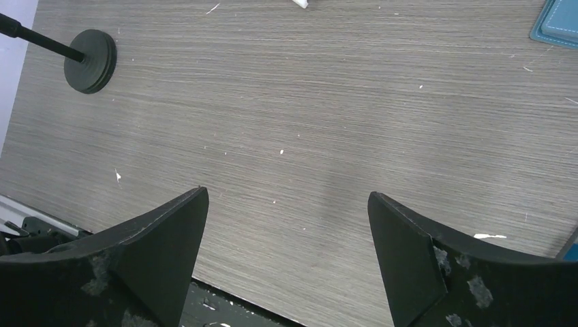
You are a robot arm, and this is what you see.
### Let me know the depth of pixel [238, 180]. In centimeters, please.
around 38.3 cm

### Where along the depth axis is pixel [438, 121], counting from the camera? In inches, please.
around 12.1 in

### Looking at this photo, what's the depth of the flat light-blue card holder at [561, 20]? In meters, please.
around 0.264 m

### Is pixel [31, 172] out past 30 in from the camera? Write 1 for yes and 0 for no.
0

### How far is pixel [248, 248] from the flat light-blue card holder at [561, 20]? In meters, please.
around 0.394 m

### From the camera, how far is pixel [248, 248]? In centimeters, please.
around 37.0 cm

